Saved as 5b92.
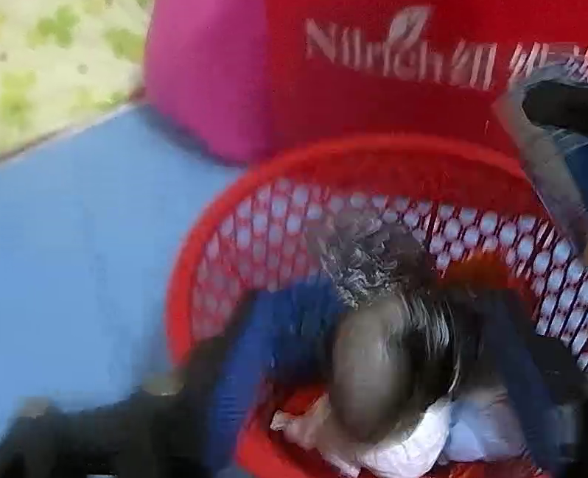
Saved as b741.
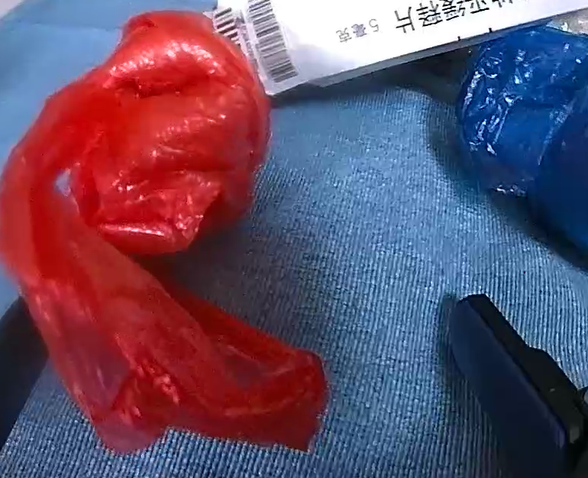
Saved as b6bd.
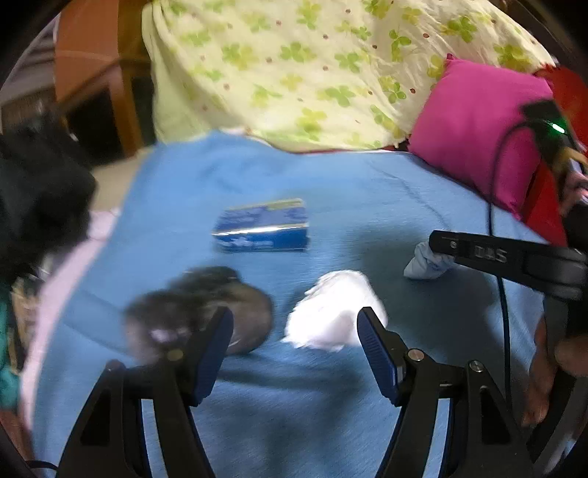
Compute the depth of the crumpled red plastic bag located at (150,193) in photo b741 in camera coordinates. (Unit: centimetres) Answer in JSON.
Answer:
{"answer_cm": 10.3}
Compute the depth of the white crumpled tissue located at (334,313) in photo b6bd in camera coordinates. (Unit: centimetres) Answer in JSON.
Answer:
{"answer_cm": 13.9}
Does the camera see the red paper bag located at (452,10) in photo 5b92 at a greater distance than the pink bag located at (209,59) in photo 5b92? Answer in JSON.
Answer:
{"answer": false}
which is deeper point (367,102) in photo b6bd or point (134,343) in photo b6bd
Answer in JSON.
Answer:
{"answer": "point (367,102) in photo b6bd"}
